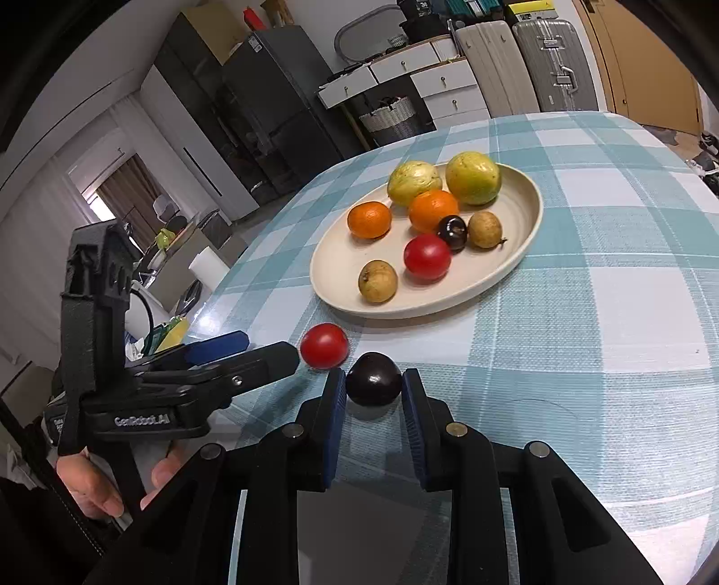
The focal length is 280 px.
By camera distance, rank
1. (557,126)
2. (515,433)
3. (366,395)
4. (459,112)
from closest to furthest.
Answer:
(515,433), (366,395), (557,126), (459,112)

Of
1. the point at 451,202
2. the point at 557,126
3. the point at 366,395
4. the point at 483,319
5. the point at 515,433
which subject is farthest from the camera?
the point at 557,126

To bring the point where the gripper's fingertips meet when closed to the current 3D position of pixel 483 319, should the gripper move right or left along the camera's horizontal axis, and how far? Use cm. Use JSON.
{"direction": "right", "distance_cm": 5.8}

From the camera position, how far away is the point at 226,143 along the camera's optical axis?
197.5 cm

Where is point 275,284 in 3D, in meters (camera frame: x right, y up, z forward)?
(-0.115, 0.031, 0.312)

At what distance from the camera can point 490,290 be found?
0.488 feet

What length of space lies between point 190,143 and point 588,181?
3.21 meters

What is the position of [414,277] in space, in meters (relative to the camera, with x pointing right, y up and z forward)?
(0.028, 0.022, 0.179)

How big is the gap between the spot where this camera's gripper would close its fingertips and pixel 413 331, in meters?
0.04

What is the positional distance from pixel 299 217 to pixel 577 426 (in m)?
0.46

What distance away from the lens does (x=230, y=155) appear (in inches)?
82.39

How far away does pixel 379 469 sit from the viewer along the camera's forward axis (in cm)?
11.2

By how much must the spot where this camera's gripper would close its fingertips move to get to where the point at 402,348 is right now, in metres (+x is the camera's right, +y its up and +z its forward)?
(0.016, 0.016, 0.023)

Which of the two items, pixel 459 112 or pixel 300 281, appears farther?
pixel 459 112

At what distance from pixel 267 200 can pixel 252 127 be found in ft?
2.74

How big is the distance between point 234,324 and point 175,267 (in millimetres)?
839

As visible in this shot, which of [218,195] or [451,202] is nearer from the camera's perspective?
[451,202]

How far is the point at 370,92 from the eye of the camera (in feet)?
4.41

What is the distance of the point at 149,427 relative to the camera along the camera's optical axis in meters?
0.08

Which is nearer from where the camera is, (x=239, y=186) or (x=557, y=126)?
(x=557, y=126)

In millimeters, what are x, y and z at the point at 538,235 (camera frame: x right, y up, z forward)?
(113, 52, 159)

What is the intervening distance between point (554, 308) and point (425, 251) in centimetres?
8.0

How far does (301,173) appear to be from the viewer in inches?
76.58

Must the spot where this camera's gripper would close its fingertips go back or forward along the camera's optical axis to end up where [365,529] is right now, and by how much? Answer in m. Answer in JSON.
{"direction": "back", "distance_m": 0.036}

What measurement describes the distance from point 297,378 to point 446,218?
0.14m

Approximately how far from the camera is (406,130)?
1.44 meters

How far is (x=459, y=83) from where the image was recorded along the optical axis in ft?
3.42
